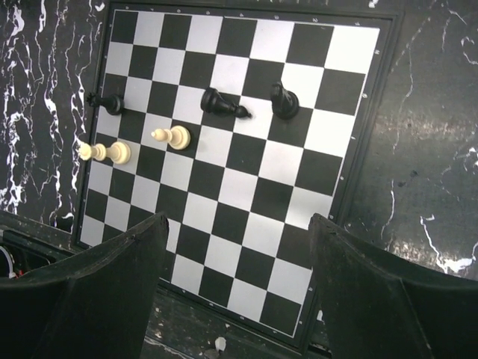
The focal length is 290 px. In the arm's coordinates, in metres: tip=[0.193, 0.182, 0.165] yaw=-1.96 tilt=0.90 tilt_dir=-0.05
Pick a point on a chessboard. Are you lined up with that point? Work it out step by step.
Chessboard: at (240, 194)
Where the gripper would land if lowered vertically: (293, 199)
Gap right in the picture ~ -0.053 m
Gap up in the picture ~ 0.003 m
Picture right, in the arm's axes = (cos(yaw), sin(yaw)) = (cos(-1.96), sin(-1.96)) = (-0.379, -0.925)
Picture up, in the arm's axes = (-sin(yaw), cos(yaw)) = (0.925, -0.379)
Move = gap right * picture right + gap up * picture up = -0.053 * (-0.379, -0.925) + 0.003 * (0.925, -0.379) = (0.023, 0.048) m
Target = tip + move = (0.193, 0.182) + (0.023, 0.048) = (0.216, 0.230) m
Length of the move = sqrt(0.023**2 + 0.048**2) = 0.053 m
Lined up (within 0.02 m)? 0.053 >= 0.02, so no
